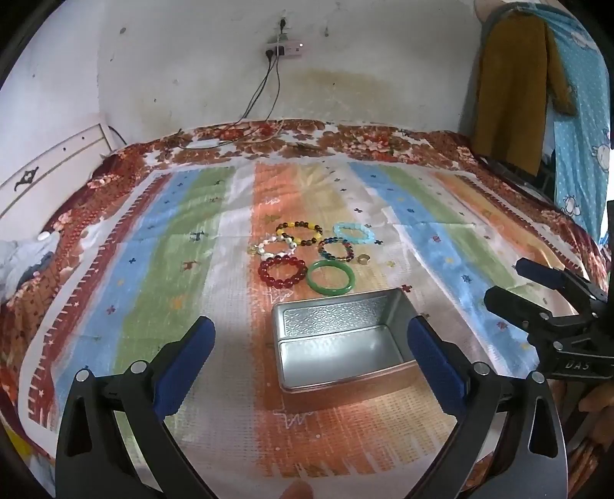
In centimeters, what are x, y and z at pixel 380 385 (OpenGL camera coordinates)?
(6.5, -12.4, -19.0)

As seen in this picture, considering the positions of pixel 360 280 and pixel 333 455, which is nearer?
pixel 333 455

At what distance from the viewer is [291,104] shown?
0.96 m

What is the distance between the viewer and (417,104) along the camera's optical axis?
101.3 cm

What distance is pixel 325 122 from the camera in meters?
1.01

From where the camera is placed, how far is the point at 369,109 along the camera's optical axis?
102.4cm

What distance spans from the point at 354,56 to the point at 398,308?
1165 millimetres

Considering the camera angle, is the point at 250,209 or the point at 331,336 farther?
the point at 250,209

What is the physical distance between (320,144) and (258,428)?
953 mm

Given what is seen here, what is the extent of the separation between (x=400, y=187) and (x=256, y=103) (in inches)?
30.56

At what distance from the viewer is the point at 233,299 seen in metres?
0.30

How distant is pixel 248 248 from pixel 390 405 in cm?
32.3

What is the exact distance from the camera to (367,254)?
400 millimetres

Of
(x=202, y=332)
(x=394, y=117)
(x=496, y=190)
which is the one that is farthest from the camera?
(x=394, y=117)

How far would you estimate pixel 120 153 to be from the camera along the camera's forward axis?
2.432ft

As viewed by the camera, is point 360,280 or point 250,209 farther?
point 250,209

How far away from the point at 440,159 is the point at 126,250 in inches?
48.74

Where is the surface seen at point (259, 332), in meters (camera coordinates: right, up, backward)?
(-0.063, -0.095, -0.269)

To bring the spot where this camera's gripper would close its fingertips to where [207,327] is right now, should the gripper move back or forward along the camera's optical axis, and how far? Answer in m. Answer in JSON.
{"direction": "back", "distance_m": 0.031}

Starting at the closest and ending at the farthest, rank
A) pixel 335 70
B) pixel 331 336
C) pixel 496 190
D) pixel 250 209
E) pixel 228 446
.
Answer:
pixel 228 446
pixel 331 336
pixel 250 209
pixel 496 190
pixel 335 70

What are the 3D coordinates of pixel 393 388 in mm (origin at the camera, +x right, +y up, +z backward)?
(84, -138, -203)

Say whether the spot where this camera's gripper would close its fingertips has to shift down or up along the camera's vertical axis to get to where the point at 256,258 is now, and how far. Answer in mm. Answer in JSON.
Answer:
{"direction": "up", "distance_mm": 27}

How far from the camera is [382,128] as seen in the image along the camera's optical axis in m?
1.06

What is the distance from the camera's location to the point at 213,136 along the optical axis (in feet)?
2.95

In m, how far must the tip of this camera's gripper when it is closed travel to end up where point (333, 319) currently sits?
0.13

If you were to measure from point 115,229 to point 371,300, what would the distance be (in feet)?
1.88

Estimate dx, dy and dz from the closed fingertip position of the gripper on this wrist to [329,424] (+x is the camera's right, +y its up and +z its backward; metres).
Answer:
(0.017, -0.130, -0.053)
